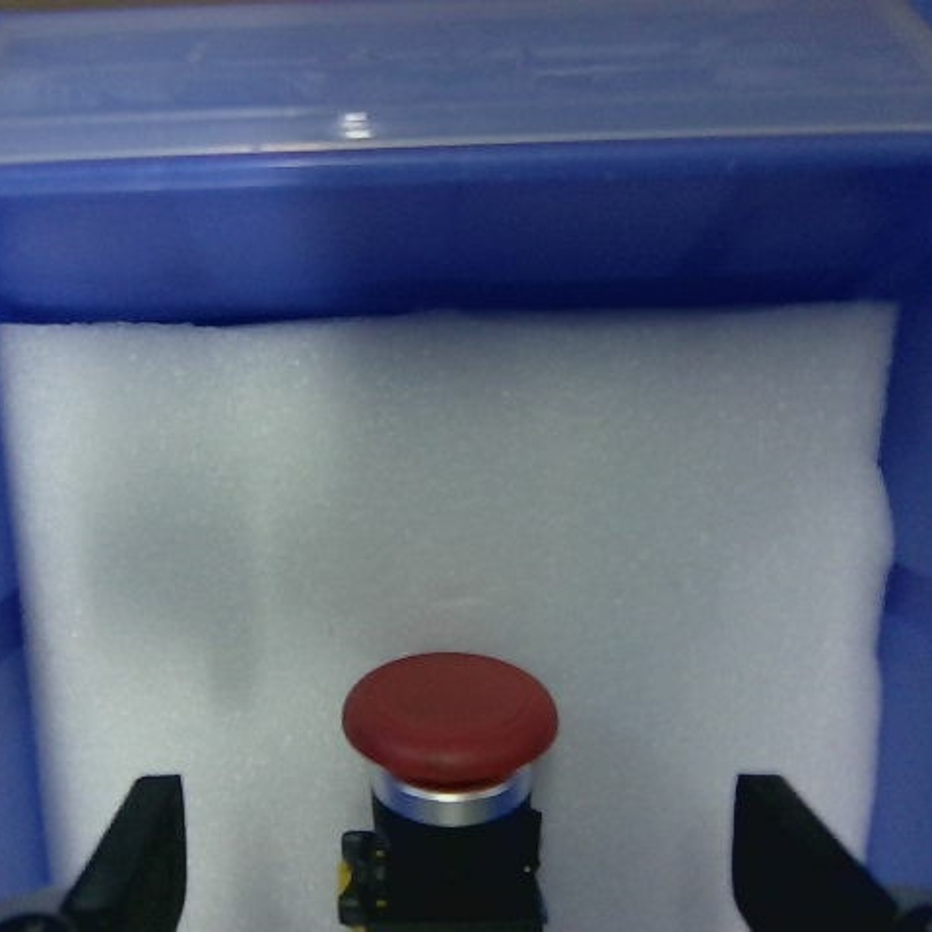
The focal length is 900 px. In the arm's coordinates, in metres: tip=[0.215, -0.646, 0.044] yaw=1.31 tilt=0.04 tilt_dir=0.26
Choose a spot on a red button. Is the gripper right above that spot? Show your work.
Red button: at (451, 725)
Where the gripper would land: (467, 792)
Offset right in the picture: about -0.003 m
Offset up in the picture: about 0.015 m
Picture right, in the arm's axes = (cos(yaw), sin(yaw)) = (cos(1.31), sin(1.31)) = (0.258, 0.966)
Picture up, in the arm's axes = (-sin(yaw), cos(yaw)) = (-0.966, 0.258)
Move = offset right * picture right + offset up * picture up = -0.003 * (0.258, 0.966) + 0.015 * (-0.966, 0.258) = (-0.015, 0.001) m
Target = tip + move = (0.215, -0.646) + (-0.015, 0.001) = (0.200, -0.645) m
Length of the move = sqrt((-0.015)^2 + 0.001^2) = 0.015 m
Lined up (within 0.02 m)? 0.015 < 0.02, so yes
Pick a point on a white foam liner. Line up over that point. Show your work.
White foam liner: at (451, 468)
Where the gripper would land: (467, 792)
Offset right in the picture: about -0.001 m
Offset up in the picture: about 0.055 m
Picture right, in the arm's axes = (cos(yaw), sin(yaw)) = (cos(1.31), sin(1.31)) = (0.258, 0.966)
Picture up, in the arm's axes = (-sin(yaw), cos(yaw)) = (-0.966, 0.258)
Move = offset right * picture right + offset up * picture up = -0.001 * (0.258, 0.966) + 0.055 * (-0.966, 0.258) = (-0.053, 0.013) m
Target = tip + move = (0.215, -0.646) + (-0.053, 0.013) = (0.162, -0.633) m
Length of the move = sqrt((-0.053)^2 + 0.013^2) = 0.055 m
Lined up before moving (within 0.02 m)? 0.055 >= 0.02, so no
